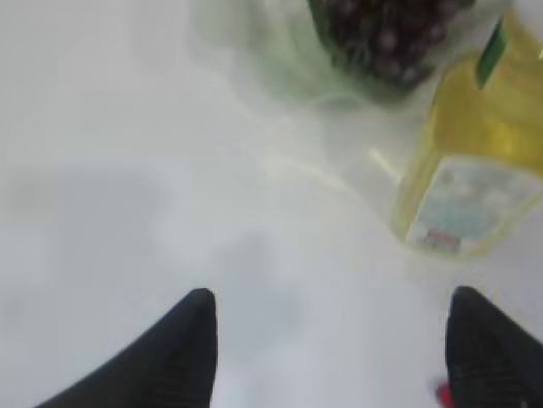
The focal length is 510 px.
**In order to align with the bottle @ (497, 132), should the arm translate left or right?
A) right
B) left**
A

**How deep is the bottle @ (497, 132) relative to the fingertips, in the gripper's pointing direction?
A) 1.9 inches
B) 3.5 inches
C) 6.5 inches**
B

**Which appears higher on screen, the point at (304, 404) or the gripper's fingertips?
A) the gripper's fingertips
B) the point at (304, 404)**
A

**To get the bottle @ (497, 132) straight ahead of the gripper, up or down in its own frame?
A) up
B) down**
A

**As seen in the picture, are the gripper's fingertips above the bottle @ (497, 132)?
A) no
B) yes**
A

